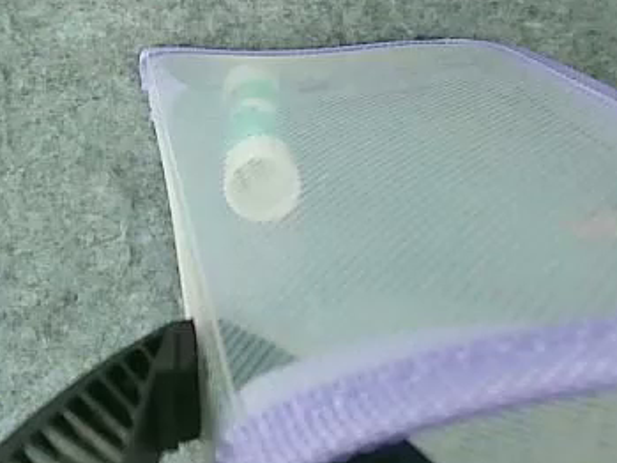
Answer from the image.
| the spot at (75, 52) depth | 280 mm. |
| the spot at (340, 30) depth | 288 mm. |
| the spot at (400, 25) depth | 290 mm. |
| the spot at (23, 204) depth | 274 mm. |
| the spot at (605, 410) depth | 288 mm. |
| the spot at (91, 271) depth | 275 mm. |
